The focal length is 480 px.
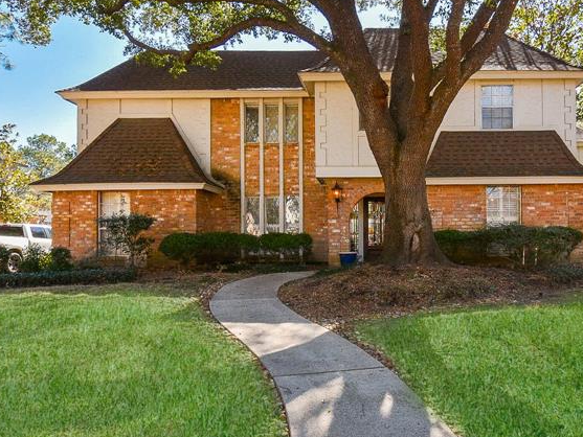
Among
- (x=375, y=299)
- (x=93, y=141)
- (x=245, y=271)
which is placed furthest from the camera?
(x=93, y=141)

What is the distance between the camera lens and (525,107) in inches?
552

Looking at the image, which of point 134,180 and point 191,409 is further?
point 134,180

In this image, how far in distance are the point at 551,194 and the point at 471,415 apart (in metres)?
11.5

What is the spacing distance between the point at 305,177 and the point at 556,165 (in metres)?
7.99

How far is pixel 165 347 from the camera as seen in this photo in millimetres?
5333

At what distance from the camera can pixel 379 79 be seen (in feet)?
30.6

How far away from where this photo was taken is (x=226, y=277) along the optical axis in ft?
39.9

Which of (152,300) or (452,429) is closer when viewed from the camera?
(452,429)

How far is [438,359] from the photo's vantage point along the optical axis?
14.8ft

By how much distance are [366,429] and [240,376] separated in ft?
4.99

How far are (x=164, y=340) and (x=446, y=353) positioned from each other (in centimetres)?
316

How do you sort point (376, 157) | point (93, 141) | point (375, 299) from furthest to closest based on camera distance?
point (93, 141) → point (376, 157) → point (375, 299)

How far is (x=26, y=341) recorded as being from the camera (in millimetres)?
5751

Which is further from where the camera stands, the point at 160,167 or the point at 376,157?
the point at 160,167

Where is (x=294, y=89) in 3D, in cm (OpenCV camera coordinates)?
(20, -421, 1602)

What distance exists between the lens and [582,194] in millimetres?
12656

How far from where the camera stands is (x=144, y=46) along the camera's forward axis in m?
12.3

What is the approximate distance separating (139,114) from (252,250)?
6407 millimetres

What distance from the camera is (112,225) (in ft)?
45.3

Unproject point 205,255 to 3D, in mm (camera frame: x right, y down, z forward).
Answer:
(-2356, 1094, 14046)

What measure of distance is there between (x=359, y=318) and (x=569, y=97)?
11.5 metres

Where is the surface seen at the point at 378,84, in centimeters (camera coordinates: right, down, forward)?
(175, -262, 932)
